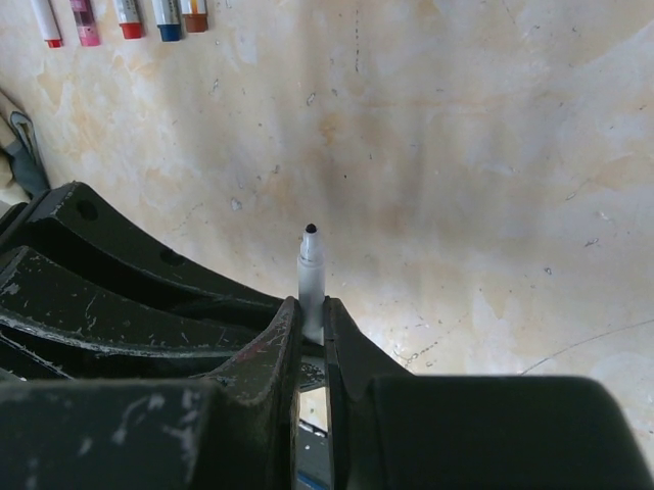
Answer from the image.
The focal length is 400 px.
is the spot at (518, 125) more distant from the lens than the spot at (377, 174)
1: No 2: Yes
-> 1
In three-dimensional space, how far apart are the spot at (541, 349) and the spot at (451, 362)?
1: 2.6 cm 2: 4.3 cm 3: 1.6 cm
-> 2
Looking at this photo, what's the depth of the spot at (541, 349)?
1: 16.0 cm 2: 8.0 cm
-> 1
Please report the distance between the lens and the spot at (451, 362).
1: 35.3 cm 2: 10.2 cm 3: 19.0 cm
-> 3
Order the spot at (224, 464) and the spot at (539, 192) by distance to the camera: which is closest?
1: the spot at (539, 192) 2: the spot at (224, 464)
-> 2
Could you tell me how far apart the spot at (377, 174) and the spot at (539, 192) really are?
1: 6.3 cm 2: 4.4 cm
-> 1
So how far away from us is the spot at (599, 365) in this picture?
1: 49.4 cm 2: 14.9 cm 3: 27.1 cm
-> 2
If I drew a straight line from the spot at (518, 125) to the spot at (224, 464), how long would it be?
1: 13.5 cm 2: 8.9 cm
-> 1
